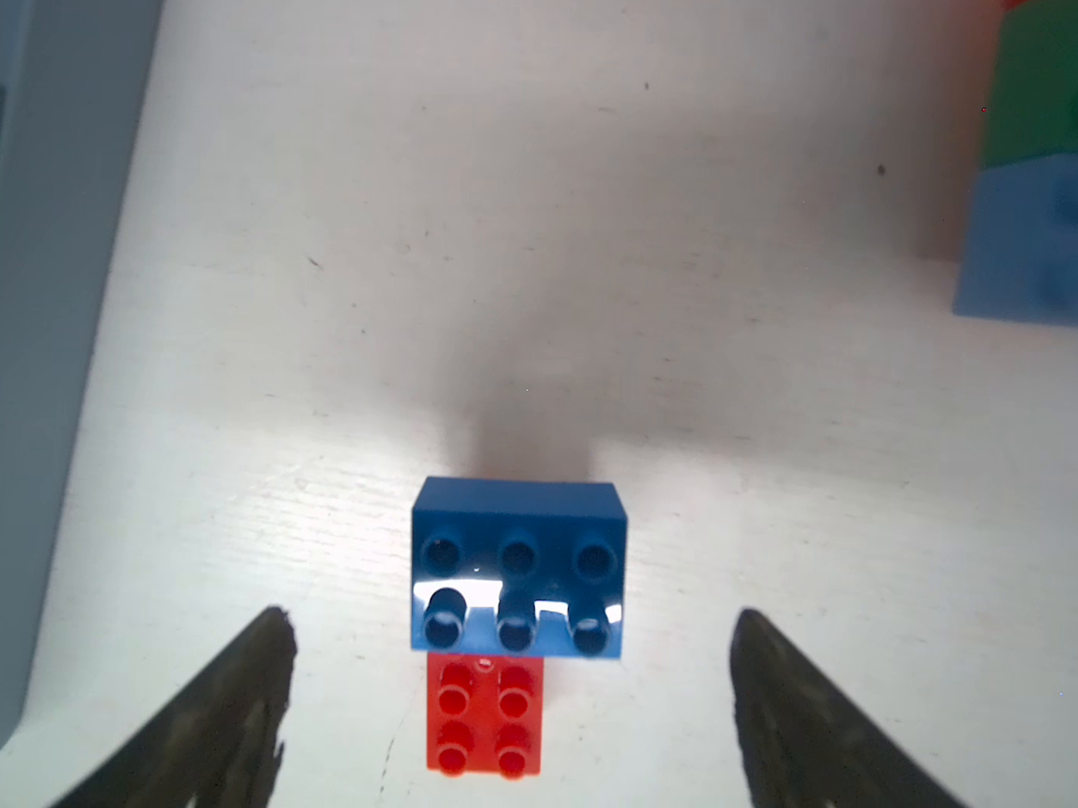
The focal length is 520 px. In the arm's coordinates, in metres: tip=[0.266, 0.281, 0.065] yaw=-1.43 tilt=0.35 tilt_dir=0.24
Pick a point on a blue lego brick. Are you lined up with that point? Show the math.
Blue lego brick: pixel (517, 571)
Spot straight below the gripper: (505, 583)
Error right in the picture ~ 0.002 m
Error up in the picture ~ 0.003 m
Picture right, in the arm's axes = (cos(yaw), sin(yaw)) = (cos(-1.43), sin(-1.43)) = (0.140, -0.990)
Picture up, in the arm's axes = (-sin(yaw), cos(yaw)) = (0.990, 0.140)
Move = error right * picture right + error up * picture up = 0.002 * (0.140, -0.990) + 0.003 * (0.990, 0.140) = (0.003, -0.002) m
Goal = tip + move = (0.266, 0.281) + (0.003, -0.002) = (0.269, 0.279) m
Length of the move = sqrt(0.003**2 + (-0.002)**2) = 0.004 m
Lined up (within 0.02 m)? 0.004 < 0.02, so yes
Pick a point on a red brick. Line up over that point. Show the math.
Red brick: pixel (484, 716)
Spot straight below the gripper: (505, 583)
Error right in the picture ~ -0.006 m
Error up in the picture ~ -0.049 m
Picture right, in the arm's axes = (cos(yaw), sin(yaw)) = (cos(-1.43), sin(-1.43)) = (0.140, -0.990)
Picture up, in the arm's axes = (-sin(yaw), cos(yaw)) = (0.990, 0.140)
Move = error right * picture right + error up * picture up = -0.006 * (0.140, -0.990) + (-0.049) * (0.990, 0.140) = (-0.049, -0.001) m
Goal = tip + move = (0.266, 0.281) + (-0.049, -0.001) = (0.217, 0.280) m
Length of the move = sqrt((-0.049)**2 + (-0.001)**2) = 0.049 m
Already lined up (within 0.02 m)? 0.049 >= 0.02, so no
